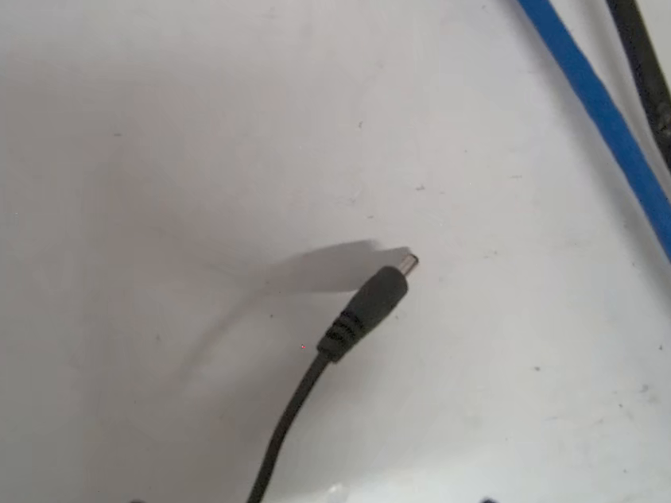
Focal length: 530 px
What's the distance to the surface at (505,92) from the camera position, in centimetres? Estimated at 14.2 cm.
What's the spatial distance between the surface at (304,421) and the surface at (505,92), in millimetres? Close to 93 mm.
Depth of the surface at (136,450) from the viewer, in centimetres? The depth is 11.6 cm.
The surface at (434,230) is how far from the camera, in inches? The camera is 5.3 in from the surface at (434,230).
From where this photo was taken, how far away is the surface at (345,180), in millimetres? I'd estimate 129 mm.
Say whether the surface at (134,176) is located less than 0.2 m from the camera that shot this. Yes.
